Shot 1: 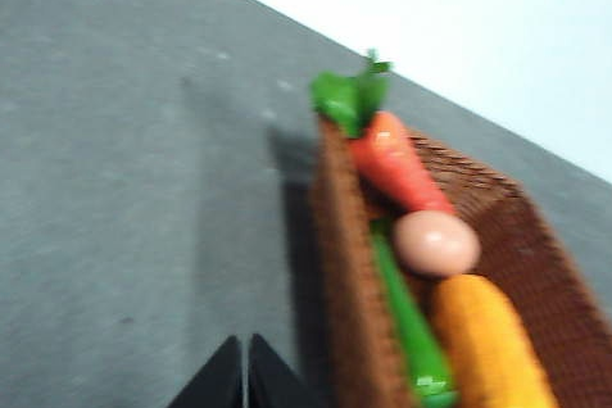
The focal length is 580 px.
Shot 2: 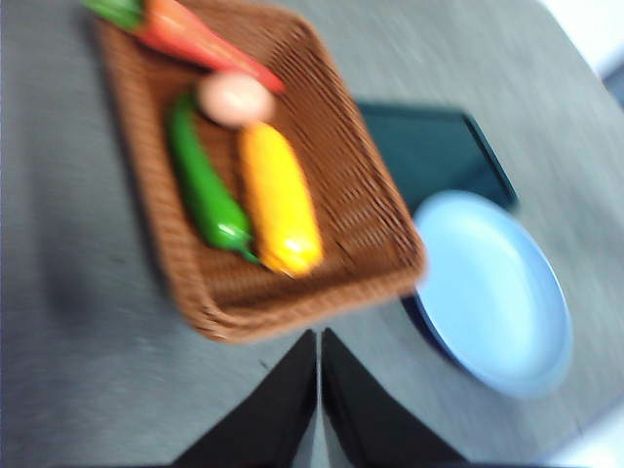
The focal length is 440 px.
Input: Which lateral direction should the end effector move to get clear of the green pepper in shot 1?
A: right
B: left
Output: B: left
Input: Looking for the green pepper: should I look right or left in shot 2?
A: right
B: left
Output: B: left
